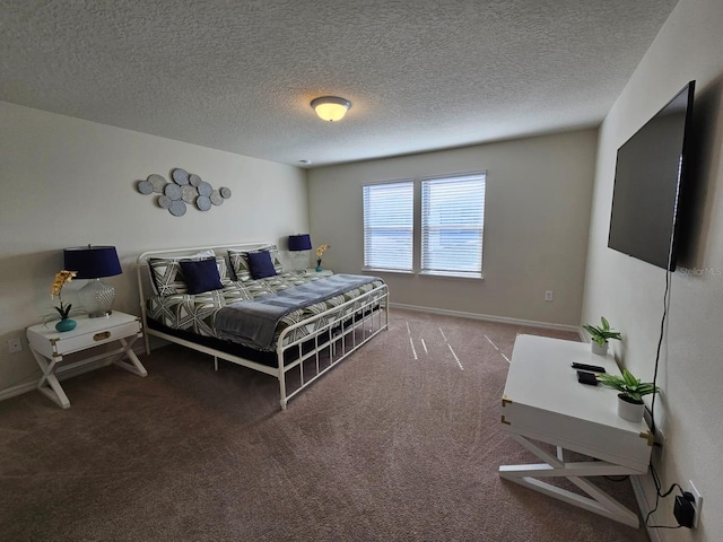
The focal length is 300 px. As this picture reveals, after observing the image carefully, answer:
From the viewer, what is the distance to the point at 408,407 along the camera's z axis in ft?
7.54

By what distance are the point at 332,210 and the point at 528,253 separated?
3.16m

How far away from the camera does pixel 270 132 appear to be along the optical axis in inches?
130

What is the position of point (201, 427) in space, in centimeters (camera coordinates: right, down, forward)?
(-113, 111, 209)

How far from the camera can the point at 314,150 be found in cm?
411

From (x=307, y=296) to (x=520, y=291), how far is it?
2864mm

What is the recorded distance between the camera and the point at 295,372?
111 inches

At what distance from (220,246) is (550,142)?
440cm

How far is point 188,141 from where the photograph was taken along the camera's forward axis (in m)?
3.59

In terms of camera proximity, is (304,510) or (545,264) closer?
(304,510)

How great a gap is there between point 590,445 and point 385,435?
3.72 ft

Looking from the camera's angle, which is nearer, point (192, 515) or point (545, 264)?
point (192, 515)

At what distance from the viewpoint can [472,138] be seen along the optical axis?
366 cm

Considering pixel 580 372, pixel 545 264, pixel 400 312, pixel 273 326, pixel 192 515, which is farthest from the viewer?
pixel 400 312

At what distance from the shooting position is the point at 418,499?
5.01 ft

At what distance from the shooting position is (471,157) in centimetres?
404

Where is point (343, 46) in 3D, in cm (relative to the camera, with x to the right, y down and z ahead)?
(-10, -134, 176)

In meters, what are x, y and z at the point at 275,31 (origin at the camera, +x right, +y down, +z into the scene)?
(-0.47, -1.31, 1.61)

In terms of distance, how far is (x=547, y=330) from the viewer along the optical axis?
3787mm

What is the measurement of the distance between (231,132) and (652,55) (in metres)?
3.54

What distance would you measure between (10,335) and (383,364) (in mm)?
3269

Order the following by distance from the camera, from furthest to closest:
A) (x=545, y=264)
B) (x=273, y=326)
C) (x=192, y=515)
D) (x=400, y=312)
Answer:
1. (x=400, y=312)
2. (x=545, y=264)
3. (x=273, y=326)
4. (x=192, y=515)

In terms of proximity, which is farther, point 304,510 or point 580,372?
point 580,372
